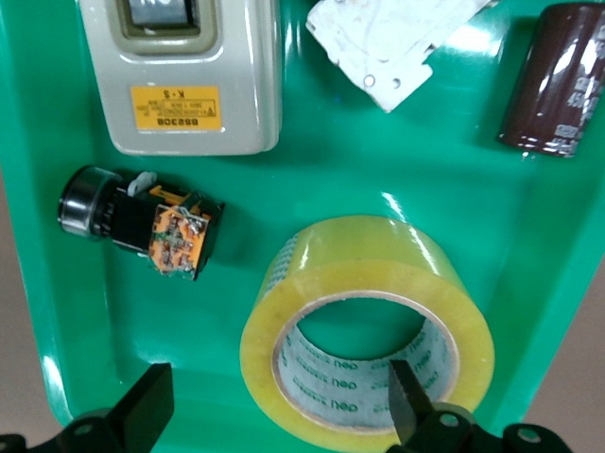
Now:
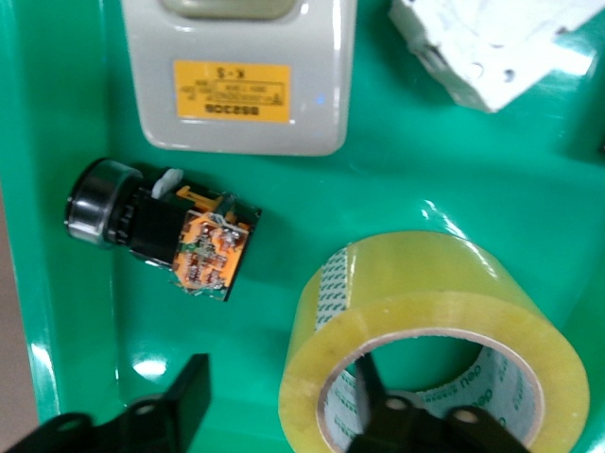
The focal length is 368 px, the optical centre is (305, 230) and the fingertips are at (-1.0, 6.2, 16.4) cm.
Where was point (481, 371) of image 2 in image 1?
[425, 336]
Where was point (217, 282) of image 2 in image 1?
[187, 264]
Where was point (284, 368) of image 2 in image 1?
[242, 332]
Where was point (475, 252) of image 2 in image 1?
[405, 230]
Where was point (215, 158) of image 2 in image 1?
[182, 161]
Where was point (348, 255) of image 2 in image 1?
[298, 238]
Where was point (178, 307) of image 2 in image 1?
[158, 288]
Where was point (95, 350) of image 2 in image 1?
[93, 331]
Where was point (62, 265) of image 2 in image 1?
[59, 256]
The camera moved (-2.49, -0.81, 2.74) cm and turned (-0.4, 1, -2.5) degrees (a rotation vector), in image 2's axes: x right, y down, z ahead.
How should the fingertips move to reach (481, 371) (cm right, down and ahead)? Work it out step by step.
In image 1: (425, 336)
Lens distortion: small
With the camera's turn undone = (425, 336) rotated by (0.4, -1, 2.5) degrees = (413, 338)
Disparity in x = 413 - 481 = -68 px
Pixels from centre = 413 - 305 = 108 px
Depth = (focal length · move right - pixels from centre · move ahead) / disparity = (368 · (-2.49) - 108 · 2.74) / (-68) = (-916.32 - 295.92) / (-68) = -1212.24 / (-68) = 17.8 cm
Right of the camera = (x - centre x) · depth / focal length = (481 - 305) · 17.8 / 368 = 8.5 cm
Down from the camera = (y - centre y) · depth / focal length = (371 - 230) · 17.8 / 368 = 6.8 cm
Offset = (right, down, depth) - fingertips = (8.5, 6.8, 17.8) - (-1.0, 6.2, 16.4) = (9.5, 0.6, 1.4) cm
Would closing now pinch that exact spot? no
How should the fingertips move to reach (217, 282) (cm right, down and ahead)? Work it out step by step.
In image 1: (187, 264)
Lens distortion: small
With the camera's turn undone = (187, 264) rotated by (0.4, -1, 2.5) degrees = (179, 256)
Disparity in x = 179 - 217 = -38 px
Pixels from centre = 179 - 305 = -126 px
Depth = (focal length · move right - pixels from centre · move ahead) / disparity = (368 · (-2.49) - (-126) · 2.74) / (-38) = (-916.32 - (-345.24)) / (-38) = -571.08 / (-38) = 15.0 cm
Right of the camera = (x - centre x) · depth / focal length = (217 - 305) · 15.0 / 368 = -3.6 cm
Down from the camera = (y - centre y) · depth / focal length = (282 - 230) · 15.0 / 368 = 2.1 cm
Offset = (right, down, depth) - fingertips = (-3.6, 2.1, 15.0) - (-1.0, 6.2, 16.4) = (-2.6, -4.1, -1.4) cm
Would closing now pinch that exact spot? no
